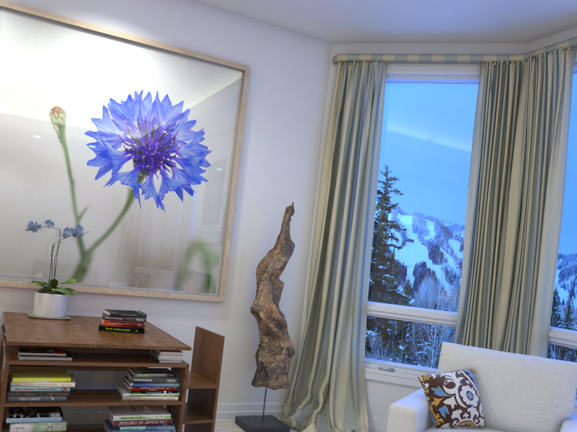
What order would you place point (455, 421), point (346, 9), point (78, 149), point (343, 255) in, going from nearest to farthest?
1. point (455, 421)
2. point (78, 149)
3. point (346, 9)
4. point (343, 255)

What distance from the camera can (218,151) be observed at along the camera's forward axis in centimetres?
360

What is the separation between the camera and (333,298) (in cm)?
371

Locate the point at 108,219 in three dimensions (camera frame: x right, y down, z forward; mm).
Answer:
(-1010, 23, 3292)

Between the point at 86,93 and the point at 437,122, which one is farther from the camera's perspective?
the point at 437,122

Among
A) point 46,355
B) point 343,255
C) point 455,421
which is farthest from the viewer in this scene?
point 343,255

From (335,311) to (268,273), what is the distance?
530 millimetres

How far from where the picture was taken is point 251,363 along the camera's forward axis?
3.68 metres

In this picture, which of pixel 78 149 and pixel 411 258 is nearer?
pixel 78 149

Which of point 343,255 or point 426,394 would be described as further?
point 343,255

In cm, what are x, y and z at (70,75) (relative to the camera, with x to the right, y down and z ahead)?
(-118, -76, 322)

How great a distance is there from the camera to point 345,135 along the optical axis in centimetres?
381

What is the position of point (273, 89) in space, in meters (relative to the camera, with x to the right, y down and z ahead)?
(-0.09, -0.80, 3.79)

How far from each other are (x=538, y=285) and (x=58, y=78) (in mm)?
2833

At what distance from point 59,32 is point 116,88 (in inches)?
15.8

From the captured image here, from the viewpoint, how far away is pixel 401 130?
12.7 ft

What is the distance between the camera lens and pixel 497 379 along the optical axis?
2.75m

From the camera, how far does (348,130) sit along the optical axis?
383 cm

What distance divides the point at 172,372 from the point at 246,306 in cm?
111

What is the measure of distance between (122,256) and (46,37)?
124 centimetres

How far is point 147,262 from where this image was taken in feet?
11.1

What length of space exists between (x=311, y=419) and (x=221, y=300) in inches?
36.0

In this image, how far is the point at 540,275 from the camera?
323cm
